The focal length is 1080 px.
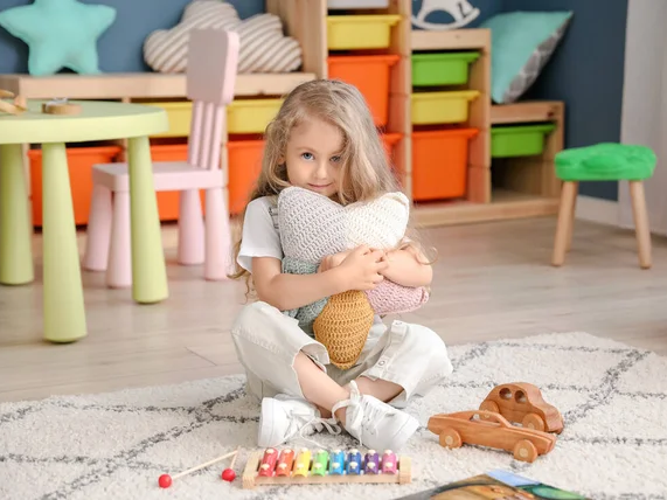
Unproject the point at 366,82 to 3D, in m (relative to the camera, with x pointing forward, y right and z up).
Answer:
(3.78, 0.11, 0.59)

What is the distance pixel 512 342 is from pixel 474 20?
240cm

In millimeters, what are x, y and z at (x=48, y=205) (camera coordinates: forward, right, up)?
(2302, -607, 96)

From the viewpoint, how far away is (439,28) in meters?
4.13

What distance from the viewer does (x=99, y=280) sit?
9.82 feet

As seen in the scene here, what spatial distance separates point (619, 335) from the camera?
2.39 m

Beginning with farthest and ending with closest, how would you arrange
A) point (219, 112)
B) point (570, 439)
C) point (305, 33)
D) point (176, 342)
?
point (305, 33) > point (219, 112) > point (176, 342) > point (570, 439)

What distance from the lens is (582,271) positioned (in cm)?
309

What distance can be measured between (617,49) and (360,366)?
2409mm

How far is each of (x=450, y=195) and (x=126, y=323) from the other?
1.78 metres

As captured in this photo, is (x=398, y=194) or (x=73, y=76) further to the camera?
(x=73, y=76)

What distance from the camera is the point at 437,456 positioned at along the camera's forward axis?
5.34 ft

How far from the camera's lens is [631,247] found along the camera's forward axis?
3.45 m

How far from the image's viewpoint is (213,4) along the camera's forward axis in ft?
12.5

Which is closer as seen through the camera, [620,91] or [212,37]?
[212,37]

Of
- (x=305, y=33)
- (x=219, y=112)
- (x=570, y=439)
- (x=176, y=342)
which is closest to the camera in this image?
(x=570, y=439)

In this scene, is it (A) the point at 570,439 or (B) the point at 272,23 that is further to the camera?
(B) the point at 272,23

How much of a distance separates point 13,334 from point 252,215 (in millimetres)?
907

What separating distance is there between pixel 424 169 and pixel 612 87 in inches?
28.8

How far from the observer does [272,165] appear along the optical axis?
179 cm

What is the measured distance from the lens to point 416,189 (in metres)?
3.95

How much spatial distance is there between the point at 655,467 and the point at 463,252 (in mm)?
1835

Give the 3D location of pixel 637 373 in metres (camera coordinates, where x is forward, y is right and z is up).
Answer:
(2.06, 0.58, -0.23)
